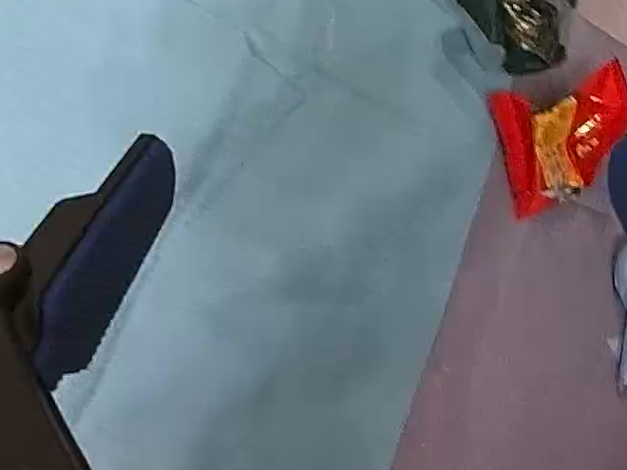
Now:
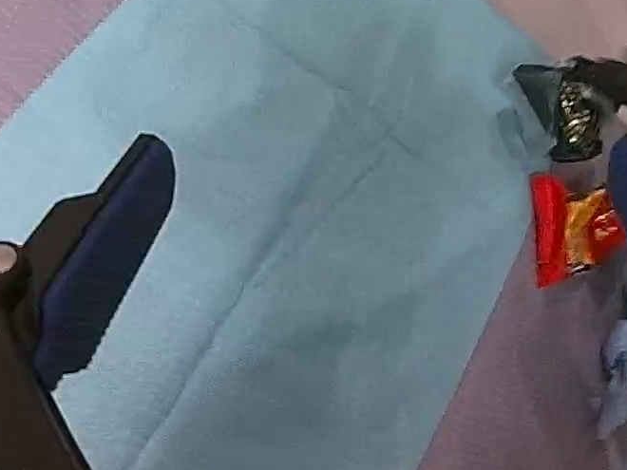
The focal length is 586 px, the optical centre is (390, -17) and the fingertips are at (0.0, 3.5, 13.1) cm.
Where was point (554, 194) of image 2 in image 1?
[518, 112]
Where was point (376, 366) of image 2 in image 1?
[332, 322]
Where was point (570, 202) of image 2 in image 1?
[536, 116]
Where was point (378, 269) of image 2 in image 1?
[317, 213]
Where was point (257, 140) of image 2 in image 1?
[163, 88]
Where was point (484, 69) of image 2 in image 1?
out of view
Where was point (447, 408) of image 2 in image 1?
[425, 363]
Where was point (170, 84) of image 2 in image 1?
[68, 44]
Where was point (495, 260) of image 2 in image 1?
[459, 193]
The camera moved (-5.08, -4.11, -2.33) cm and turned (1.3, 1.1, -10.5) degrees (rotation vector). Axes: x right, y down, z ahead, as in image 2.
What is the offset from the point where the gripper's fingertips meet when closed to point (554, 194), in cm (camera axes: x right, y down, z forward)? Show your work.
Same point in image 1: (518, 112)
Lens distortion: too large to triangulate
Depth ≈ 33.4 cm
Right of the camera ≈ 10.1 cm
Down from the camera ≈ 13.0 cm
Offset = (right, down, depth) - fingertips = (10.1, 13.0, 33.4) - (0.0, 3.5, 13.1) = (10.1, 9.5, 20.3) cm
Would closing now pinch that exact spot? no
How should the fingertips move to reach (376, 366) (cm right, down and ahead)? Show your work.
Same point in image 1: (332, 322)
Lens distortion: too large to triangulate
Depth ≈ 23.8 cm
Right of the camera ≈ -0.7 cm
Down from the camera ≈ 18.5 cm
Offset = (right, down, depth) - fingertips = (-0.7, 18.5, 23.8) - (0.0, 3.5, 13.1) = (-0.7, 15.0, 10.7) cm
Would closing now pinch that exact spot? no
